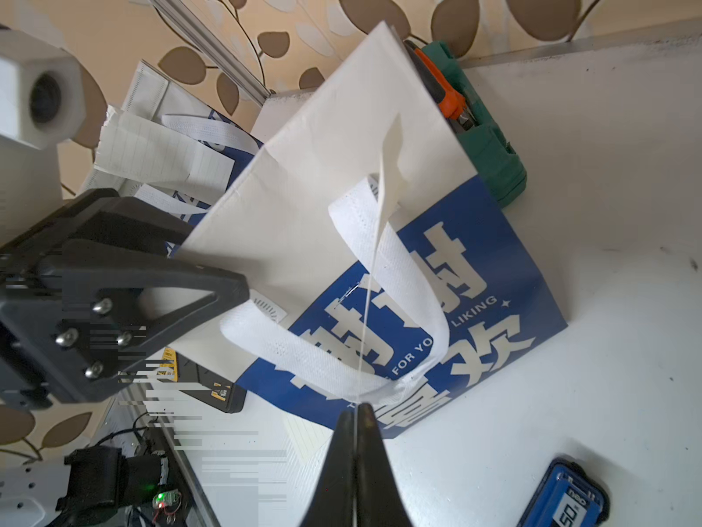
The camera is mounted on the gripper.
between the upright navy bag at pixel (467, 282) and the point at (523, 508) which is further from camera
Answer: the point at (523, 508)
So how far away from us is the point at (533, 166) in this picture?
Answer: 12.7 in
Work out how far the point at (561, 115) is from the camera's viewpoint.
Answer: 12.6 in
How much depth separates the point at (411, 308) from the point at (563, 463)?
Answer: 2.6 in
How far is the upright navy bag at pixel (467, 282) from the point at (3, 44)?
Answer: 9.5 in
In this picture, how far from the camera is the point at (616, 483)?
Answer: 8.6 in
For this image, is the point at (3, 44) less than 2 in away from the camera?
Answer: no
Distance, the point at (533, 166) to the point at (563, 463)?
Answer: 10.3 in
